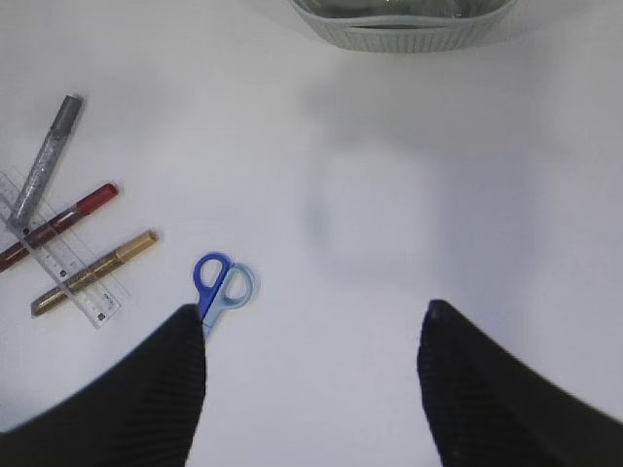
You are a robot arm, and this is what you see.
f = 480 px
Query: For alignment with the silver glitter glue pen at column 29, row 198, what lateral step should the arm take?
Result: Roughly 0.239 m to the left for the silver glitter glue pen at column 29, row 198.
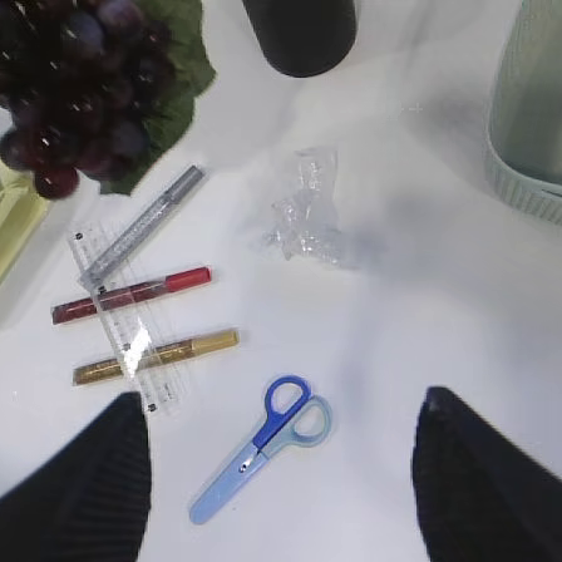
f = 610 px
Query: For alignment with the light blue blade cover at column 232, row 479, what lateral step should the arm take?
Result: Roughly 0.028 m to the left for the light blue blade cover at column 232, row 479.
